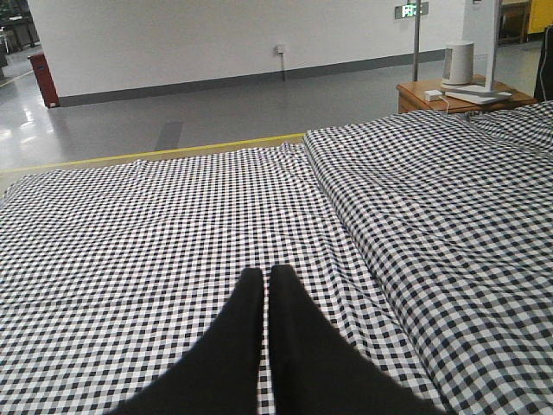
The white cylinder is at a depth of 1.80 m.
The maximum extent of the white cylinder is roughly 0.18 m.
